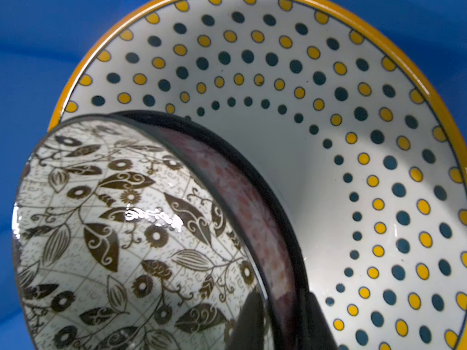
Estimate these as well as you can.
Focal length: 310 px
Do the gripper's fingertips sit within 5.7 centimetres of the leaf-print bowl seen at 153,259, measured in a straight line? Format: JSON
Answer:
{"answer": false}
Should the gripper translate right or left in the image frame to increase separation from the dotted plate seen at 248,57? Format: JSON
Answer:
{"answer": "right"}
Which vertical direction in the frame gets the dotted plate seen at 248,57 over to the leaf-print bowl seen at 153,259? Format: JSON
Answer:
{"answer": "down"}
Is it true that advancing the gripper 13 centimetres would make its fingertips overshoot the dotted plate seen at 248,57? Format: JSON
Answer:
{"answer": true}
